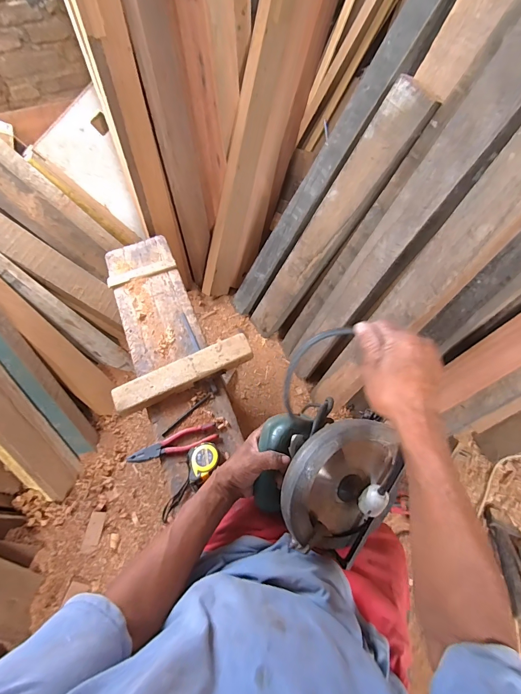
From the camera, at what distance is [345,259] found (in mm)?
1087

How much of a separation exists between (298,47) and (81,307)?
127.6 cm

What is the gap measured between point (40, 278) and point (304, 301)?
93.7 cm

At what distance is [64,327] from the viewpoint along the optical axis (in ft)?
3.738

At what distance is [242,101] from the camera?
1232mm

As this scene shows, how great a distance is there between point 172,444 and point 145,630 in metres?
0.359

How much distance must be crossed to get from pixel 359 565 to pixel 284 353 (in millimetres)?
967

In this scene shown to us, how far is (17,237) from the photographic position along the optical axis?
1060mm

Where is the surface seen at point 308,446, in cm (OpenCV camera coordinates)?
(6.9, 14.1, 47.2)

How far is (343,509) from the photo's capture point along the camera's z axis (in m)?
0.526

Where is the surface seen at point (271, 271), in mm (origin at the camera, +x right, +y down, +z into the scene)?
(44, -305, 1353)

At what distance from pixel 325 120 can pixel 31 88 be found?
1155 mm

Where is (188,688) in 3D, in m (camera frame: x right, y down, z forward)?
(-0.058, 0.273, 0.266)

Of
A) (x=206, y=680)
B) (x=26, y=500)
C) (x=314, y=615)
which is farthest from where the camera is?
(x=26, y=500)

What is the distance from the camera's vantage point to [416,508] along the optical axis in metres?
0.346

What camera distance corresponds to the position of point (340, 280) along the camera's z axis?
1112mm

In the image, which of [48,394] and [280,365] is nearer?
[48,394]

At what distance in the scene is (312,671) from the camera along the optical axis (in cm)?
30.6

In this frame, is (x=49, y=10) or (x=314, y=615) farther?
(x=49, y=10)

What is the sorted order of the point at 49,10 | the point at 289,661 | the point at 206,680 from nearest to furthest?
the point at 206,680
the point at 289,661
the point at 49,10

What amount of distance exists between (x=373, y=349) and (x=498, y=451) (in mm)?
1183

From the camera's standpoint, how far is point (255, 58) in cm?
116.3
